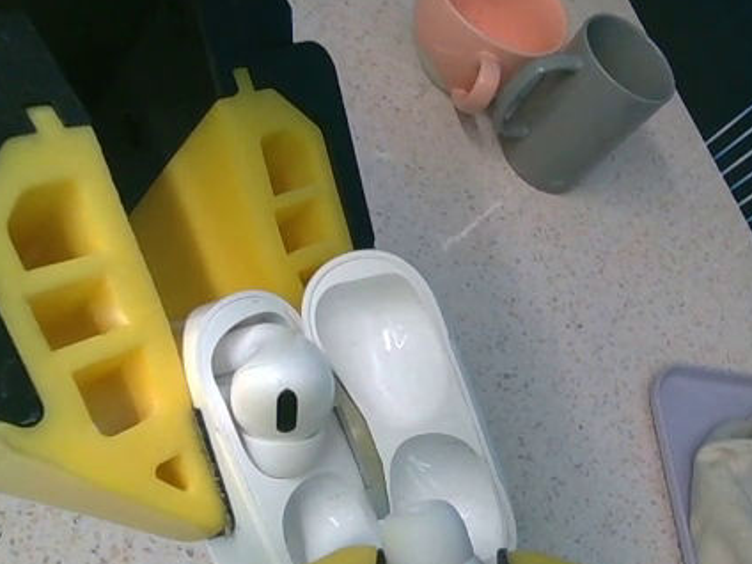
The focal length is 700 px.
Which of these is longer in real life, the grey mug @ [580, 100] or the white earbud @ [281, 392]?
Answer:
grey mug
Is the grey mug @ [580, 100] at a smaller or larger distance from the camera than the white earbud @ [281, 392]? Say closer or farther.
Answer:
farther
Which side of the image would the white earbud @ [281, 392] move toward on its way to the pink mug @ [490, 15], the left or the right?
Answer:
right
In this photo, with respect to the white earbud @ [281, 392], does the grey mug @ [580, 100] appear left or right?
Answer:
right
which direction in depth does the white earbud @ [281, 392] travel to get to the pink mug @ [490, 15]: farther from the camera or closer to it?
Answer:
farther
